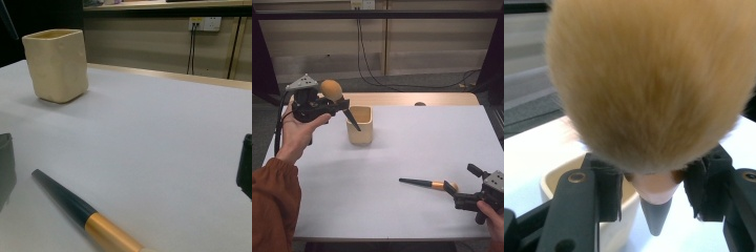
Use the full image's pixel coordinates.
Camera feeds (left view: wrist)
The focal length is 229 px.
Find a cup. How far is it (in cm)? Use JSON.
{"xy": [56, 65], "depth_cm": 35.2}
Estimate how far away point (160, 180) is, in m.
0.22
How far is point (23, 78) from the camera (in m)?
0.54
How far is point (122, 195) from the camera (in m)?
0.21
